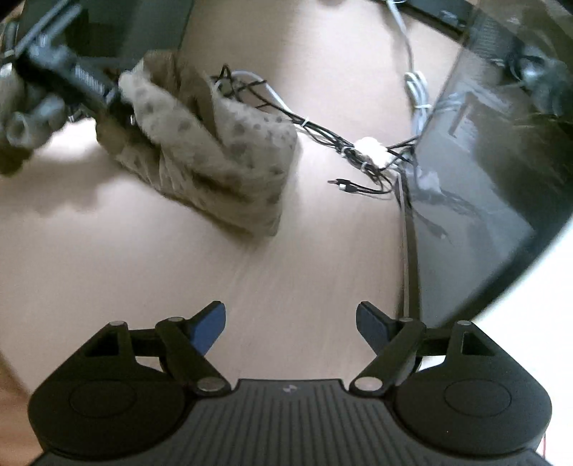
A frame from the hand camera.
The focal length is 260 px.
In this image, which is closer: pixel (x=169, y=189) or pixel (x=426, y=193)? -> Pixel (x=169, y=189)
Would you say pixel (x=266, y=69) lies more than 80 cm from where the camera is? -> No
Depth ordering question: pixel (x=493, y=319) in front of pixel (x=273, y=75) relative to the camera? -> Yes
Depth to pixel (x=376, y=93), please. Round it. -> About 44 cm
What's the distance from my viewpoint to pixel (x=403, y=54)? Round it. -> About 38 cm
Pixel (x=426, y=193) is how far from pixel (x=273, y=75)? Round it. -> About 38 cm
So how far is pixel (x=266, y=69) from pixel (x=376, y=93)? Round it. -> About 22 cm
